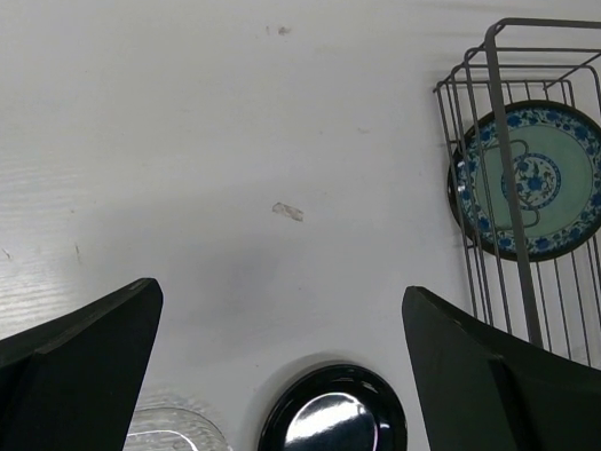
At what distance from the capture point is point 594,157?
15.14 inches

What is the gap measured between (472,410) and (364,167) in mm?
366

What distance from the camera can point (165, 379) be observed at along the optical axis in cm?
35.0

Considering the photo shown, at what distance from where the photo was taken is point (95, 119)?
0.346 m

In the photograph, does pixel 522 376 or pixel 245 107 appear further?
pixel 245 107

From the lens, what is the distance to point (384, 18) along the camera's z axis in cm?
46.6

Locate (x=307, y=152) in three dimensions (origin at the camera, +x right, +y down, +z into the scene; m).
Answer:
(0.006, -0.067, 0.418)

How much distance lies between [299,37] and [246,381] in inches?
12.41

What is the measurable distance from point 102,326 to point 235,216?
0.917ft

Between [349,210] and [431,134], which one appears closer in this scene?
[349,210]

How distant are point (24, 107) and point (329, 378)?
0.324 metres

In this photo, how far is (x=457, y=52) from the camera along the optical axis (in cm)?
50.4

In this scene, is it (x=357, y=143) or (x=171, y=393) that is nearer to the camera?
(x=171, y=393)

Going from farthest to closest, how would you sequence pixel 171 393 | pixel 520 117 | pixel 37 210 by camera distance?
pixel 520 117 → pixel 171 393 → pixel 37 210

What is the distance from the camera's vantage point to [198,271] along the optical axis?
0.369 meters

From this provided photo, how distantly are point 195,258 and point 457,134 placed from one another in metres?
0.302

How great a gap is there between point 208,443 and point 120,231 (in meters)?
0.185

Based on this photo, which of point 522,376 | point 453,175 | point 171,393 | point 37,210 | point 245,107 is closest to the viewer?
point 522,376

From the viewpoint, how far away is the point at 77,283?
331 mm

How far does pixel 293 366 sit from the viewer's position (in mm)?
395

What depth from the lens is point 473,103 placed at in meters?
0.434

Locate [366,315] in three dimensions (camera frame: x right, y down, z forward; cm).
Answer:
(6.4, 8.7, 43.0)

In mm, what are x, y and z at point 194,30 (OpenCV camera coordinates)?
(-90, -165, 384)
